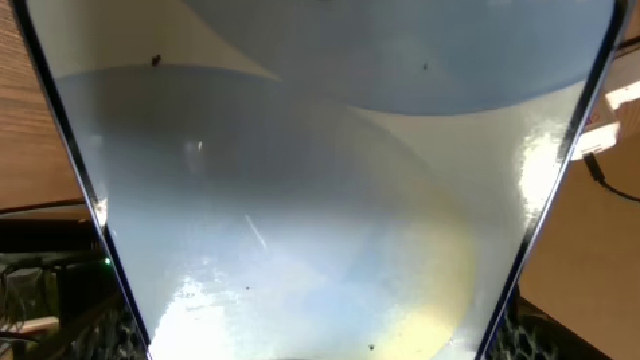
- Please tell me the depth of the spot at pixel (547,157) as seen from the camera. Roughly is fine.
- 7 cm
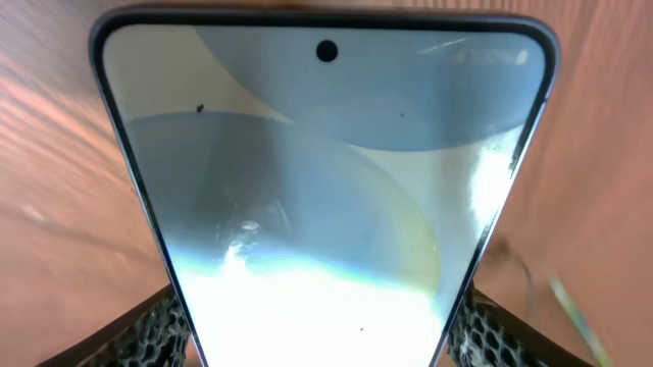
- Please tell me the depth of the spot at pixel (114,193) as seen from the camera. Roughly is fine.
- 16 cm
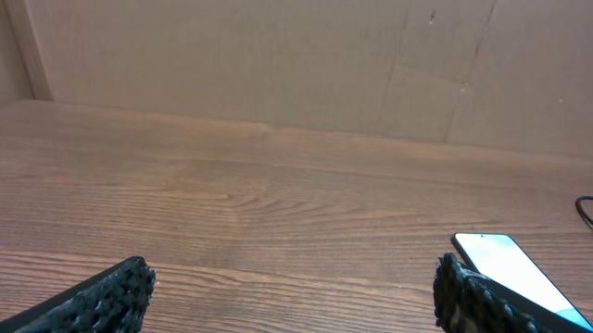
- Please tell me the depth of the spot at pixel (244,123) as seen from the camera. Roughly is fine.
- 61 cm
